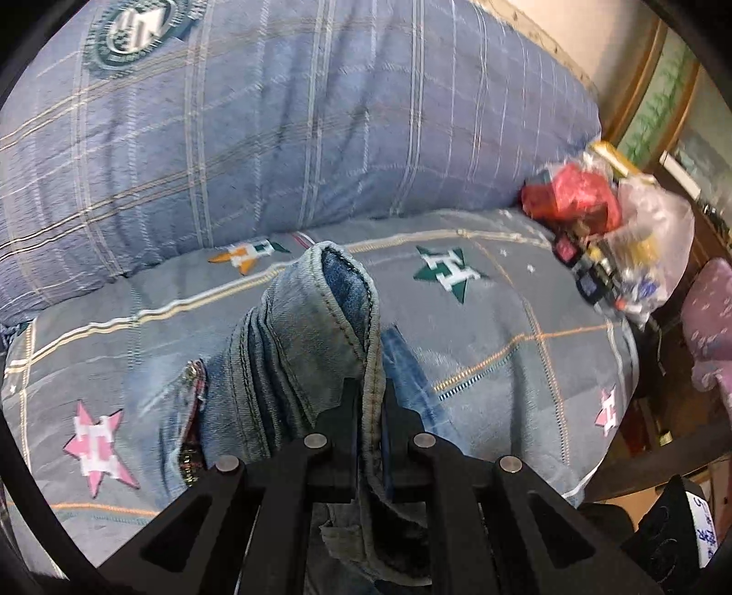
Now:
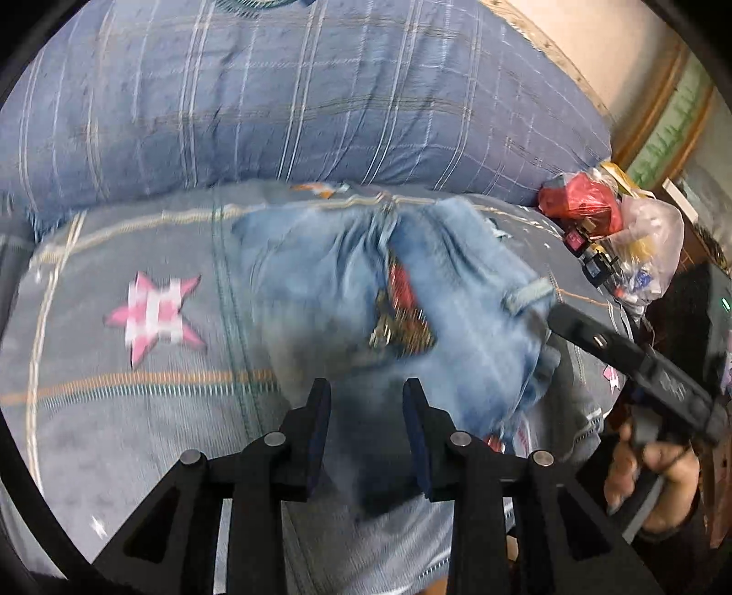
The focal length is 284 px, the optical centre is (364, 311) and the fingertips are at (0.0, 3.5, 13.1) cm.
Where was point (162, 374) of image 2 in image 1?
[114, 505]
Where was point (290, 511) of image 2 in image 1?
out of view
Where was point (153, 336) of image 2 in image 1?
[99, 470]
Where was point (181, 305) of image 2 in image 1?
[113, 441]
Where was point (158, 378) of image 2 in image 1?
[113, 508]
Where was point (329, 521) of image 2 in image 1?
out of view
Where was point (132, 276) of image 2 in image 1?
[75, 404]
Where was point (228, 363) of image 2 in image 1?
[154, 500]
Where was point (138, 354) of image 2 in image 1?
[94, 486]
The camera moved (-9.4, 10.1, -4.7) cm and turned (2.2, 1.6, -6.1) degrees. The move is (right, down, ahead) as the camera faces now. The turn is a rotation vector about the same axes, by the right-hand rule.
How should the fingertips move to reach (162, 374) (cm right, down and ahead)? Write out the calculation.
Same point in image 1: (114, 505)
Lens distortion: too large to triangulate
Estimated depth ~ 15.2 cm
Right of the camera ~ -13.6 cm
Down from the camera ~ 4.2 cm
From the fingertips = (right, down, depth) - fingertips = (-13.6, 4.2, 15.2) - (0.0, 3.5, 13.1) = (-13.6, 0.7, 2.1) cm
If I closed now, would that point be between the fingertips? no
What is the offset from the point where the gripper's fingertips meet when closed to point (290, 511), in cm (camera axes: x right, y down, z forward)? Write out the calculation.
Same point in image 1: out of view, so can't triangulate
Estimated depth ~ 13.4 cm
Right of the camera ~ -4.4 cm
Down from the camera ~ 11.9 cm
From the fingertips = (right, down, depth) - fingertips = (-4.4, 11.9, 13.4) - (0.0, 3.5, 13.1) = (-4.4, 8.4, 0.3) cm
If I closed now, would that point be between the fingertips? no
